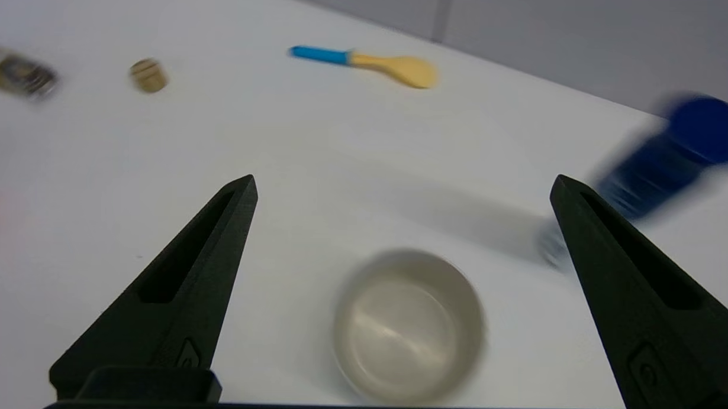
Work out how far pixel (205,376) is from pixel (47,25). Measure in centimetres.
Around 64.6 centimetres.
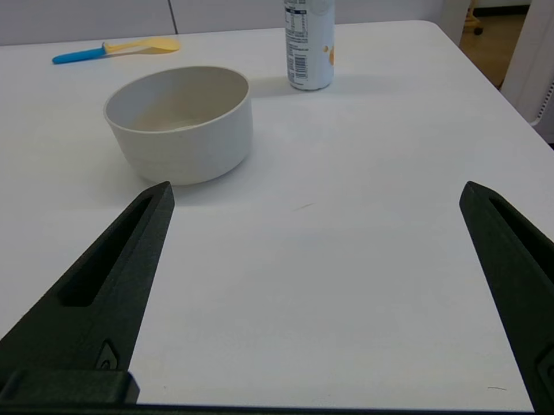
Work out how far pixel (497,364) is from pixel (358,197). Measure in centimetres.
Around 13.8 centimetres.
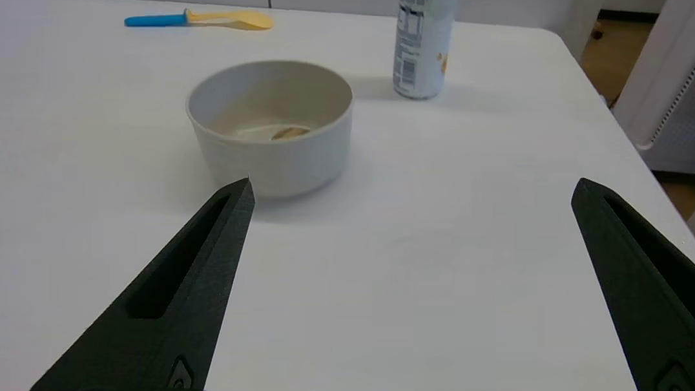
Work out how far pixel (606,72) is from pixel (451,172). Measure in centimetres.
Around 231.9 centimetres.
